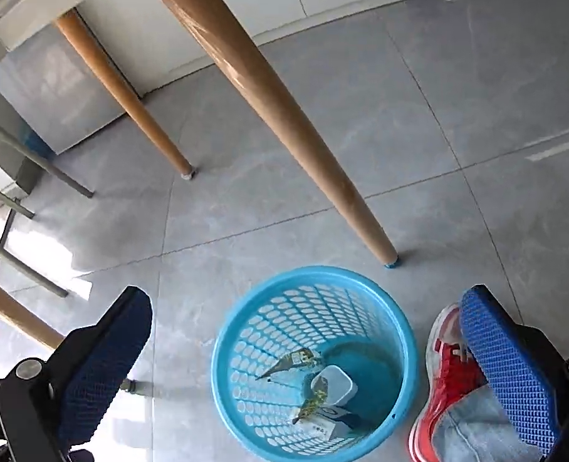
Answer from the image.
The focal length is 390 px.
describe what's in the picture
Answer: A gripper's two padded fingers reach toward a plastic basket with some litter in it on a tiled floor, with wooden furniture legs behind and someone's foot to the right.
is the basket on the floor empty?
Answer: No, there are a few pieces of trash in it.
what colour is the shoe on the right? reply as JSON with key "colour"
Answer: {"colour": "red and white"}
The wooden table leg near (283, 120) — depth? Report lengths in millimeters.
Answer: 434
